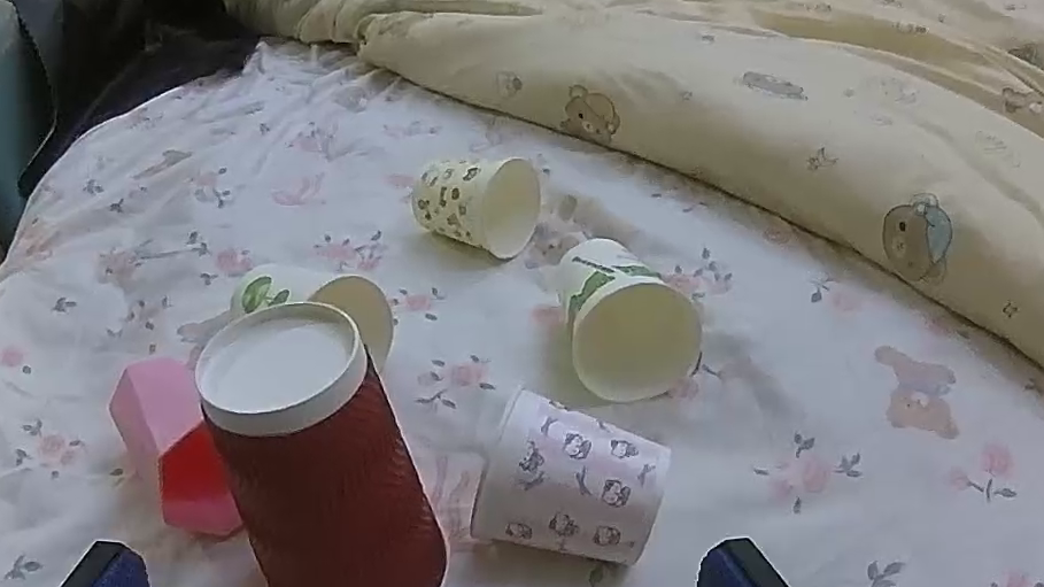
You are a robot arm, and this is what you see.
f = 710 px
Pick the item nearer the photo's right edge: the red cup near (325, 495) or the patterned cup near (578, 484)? The patterned cup
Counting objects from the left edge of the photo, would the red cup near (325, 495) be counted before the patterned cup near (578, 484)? Yes
